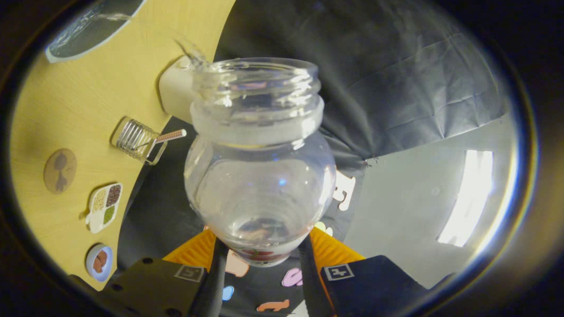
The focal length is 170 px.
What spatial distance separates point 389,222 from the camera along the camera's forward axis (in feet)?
3.981

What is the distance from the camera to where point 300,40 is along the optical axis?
60.5cm

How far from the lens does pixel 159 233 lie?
0.539 m

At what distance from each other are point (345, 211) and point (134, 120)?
1.352 m

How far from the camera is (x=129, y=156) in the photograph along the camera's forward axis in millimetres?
346

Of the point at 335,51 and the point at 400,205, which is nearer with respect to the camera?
the point at 335,51

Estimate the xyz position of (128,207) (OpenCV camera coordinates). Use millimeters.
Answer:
(-658, 247, 493)

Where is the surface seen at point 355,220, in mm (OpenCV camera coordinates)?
(621, 591, 1265)

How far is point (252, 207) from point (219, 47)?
0.949 m

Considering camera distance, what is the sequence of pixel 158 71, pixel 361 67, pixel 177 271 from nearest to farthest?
pixel 177 271 → pixel 158 71 → pixel 361 67

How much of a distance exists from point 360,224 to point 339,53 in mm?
1413

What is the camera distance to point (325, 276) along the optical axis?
63 mm

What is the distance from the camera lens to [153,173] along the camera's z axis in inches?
23.50

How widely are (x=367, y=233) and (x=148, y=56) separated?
172.6 cm

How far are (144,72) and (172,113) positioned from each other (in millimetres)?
200

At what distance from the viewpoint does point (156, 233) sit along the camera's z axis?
1.748 ft

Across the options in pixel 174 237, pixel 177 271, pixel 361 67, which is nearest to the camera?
pixel 177 271

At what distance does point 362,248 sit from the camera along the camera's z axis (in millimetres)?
1158

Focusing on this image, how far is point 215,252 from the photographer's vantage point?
0.086 metres

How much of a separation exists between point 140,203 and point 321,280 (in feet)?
2.611

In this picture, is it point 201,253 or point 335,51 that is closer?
point 201,253

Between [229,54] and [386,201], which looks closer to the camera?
[229,54]

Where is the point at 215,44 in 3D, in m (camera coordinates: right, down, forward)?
(-0.227, -0.475, 0.456)
